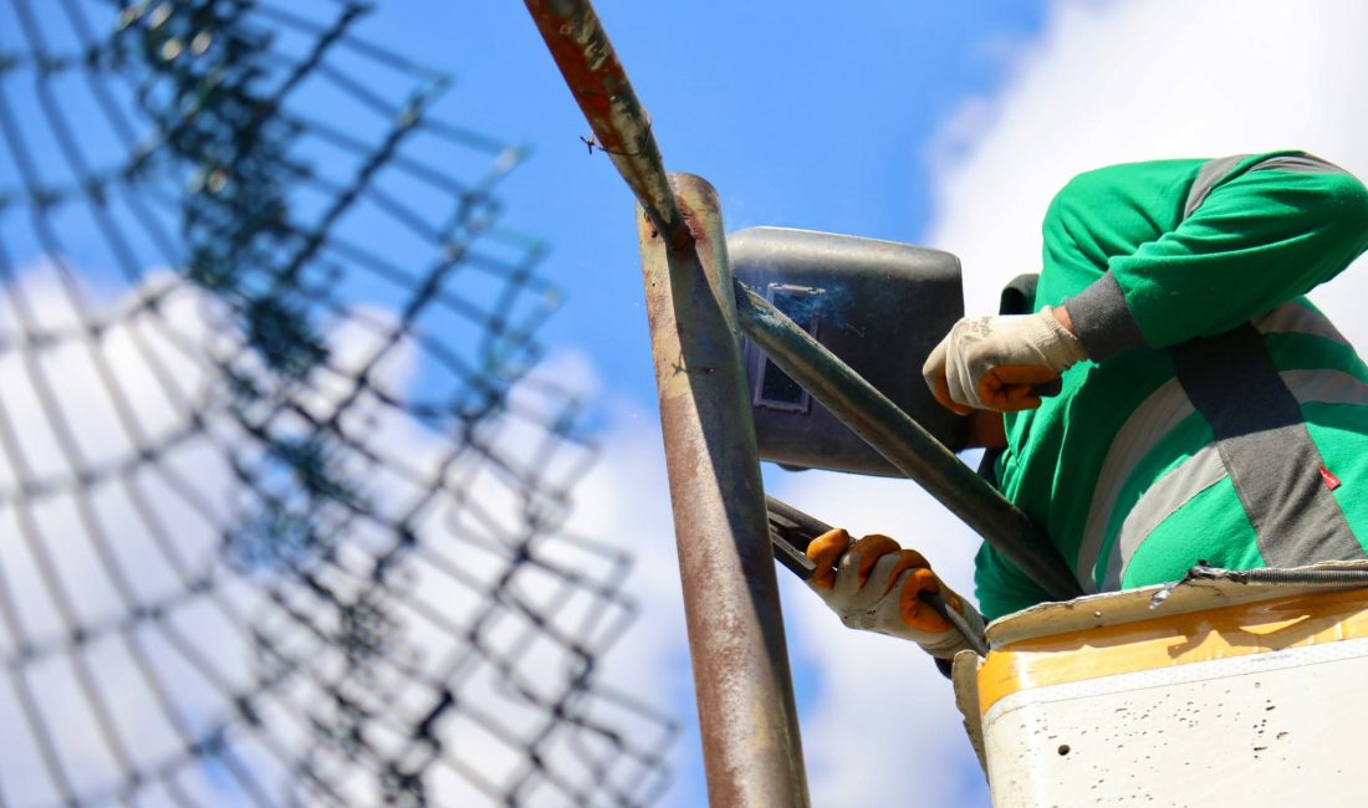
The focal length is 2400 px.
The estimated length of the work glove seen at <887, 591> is 23 centimetres.
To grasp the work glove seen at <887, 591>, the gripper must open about 11 centimetres.
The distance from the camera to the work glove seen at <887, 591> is 286 centimetres.
